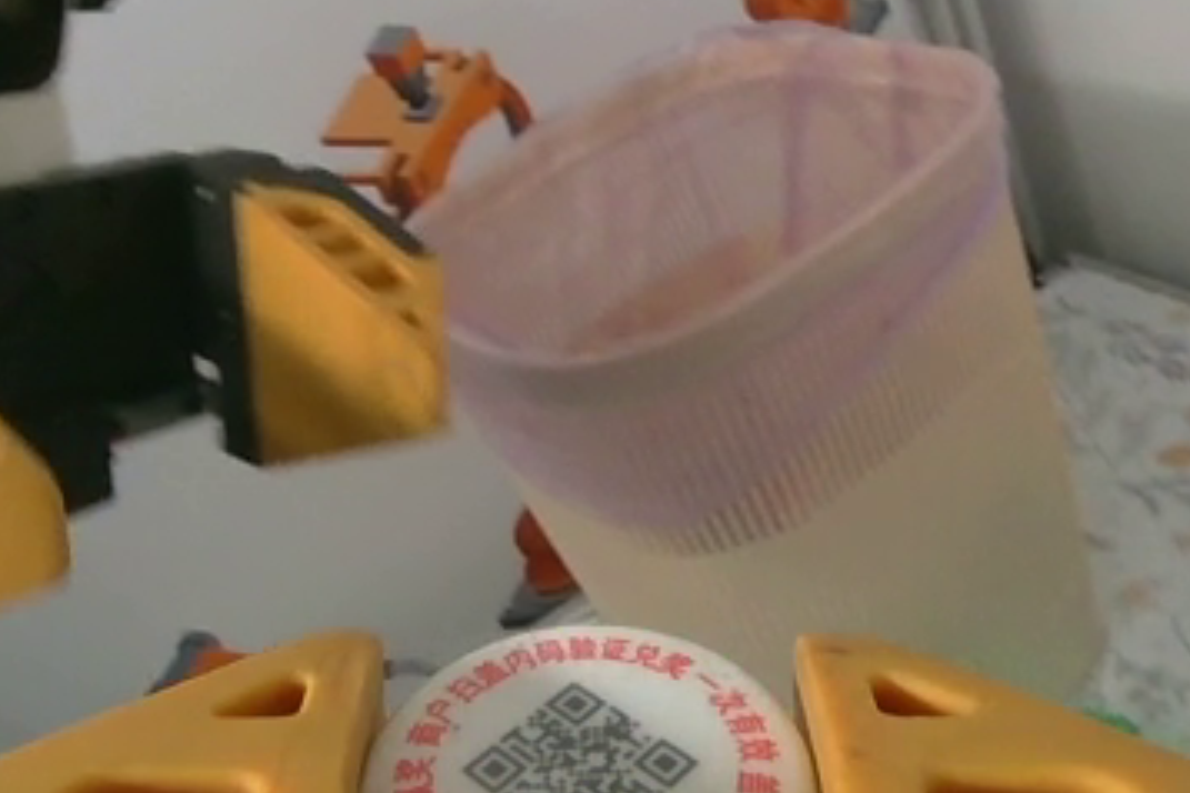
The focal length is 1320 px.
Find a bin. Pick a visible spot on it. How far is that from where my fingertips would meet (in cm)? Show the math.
Where the fingertips would meet: at (594, 702), depth ≈ 9.4 cm
Bin: at (751, 361), depth ≈ 46.2 cm
Ahead = object depth − fingertip depth = 46.2 − 9.4 = 36.8 cm
Right of the fingertips ≈ 5.7 cm
Down from the fingertips ≈ 1.4 cm
Distance = √(ahead² + right² + down²) = √(36.8² + 5.7² + 1.4²) = 37.3 cm
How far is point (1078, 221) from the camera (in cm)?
100.8
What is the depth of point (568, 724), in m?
0.084
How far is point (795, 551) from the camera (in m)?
0.506
